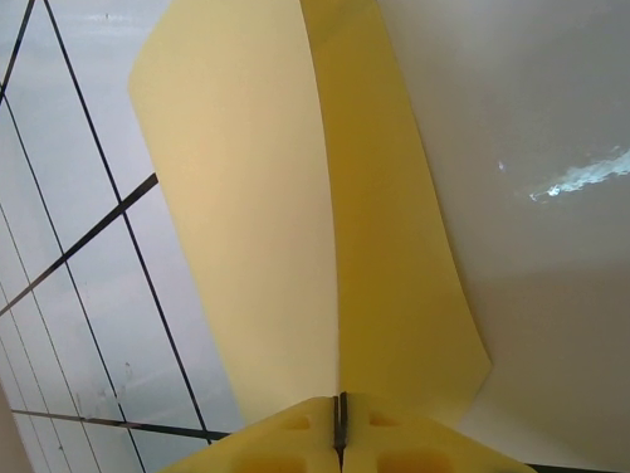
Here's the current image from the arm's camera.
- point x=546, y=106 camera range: 3 in
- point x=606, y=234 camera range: 3 in
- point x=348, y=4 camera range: 4 in
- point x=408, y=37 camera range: 4 in
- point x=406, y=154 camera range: 4 in
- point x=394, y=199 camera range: 4 in
